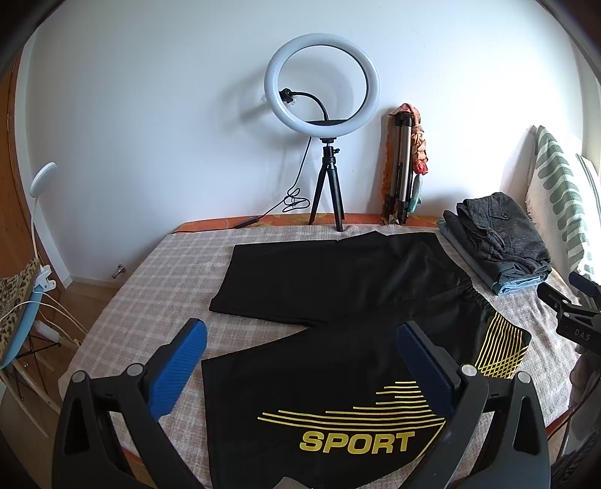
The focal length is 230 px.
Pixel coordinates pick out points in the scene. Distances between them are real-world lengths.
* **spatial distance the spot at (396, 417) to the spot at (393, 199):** 52.8 cm.
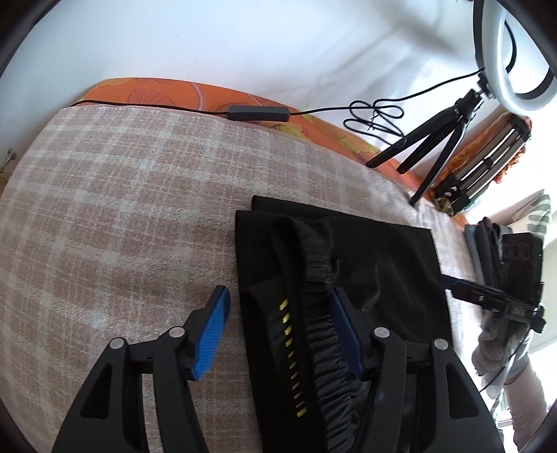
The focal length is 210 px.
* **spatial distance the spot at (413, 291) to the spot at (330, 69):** 29.3 cm.
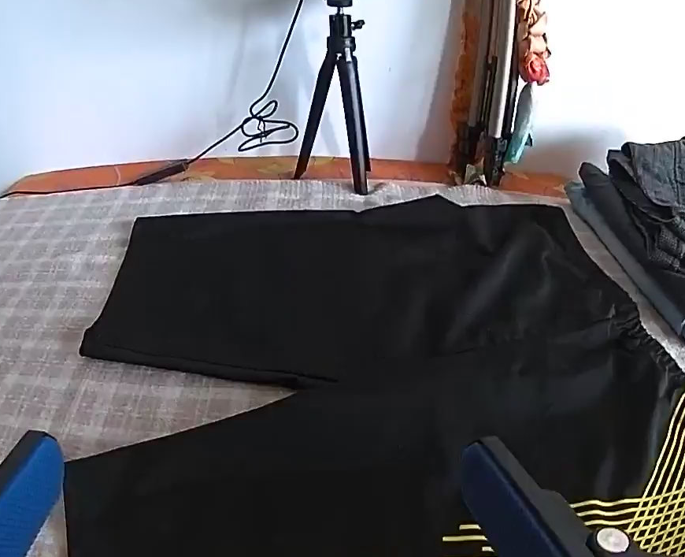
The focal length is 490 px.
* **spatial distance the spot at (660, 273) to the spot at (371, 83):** 42.1 cm.
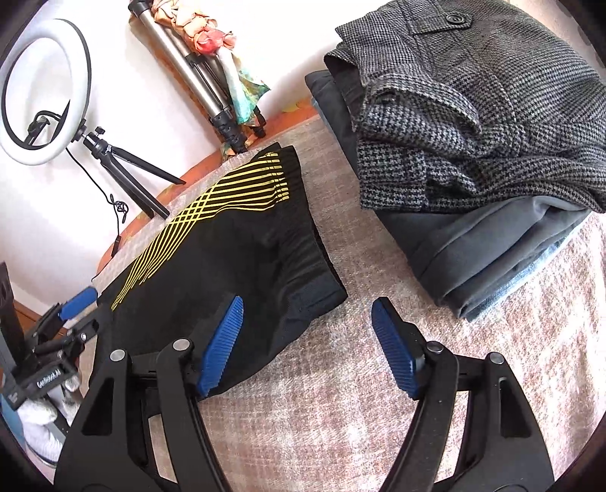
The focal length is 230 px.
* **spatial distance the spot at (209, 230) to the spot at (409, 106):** 21.2 cm.
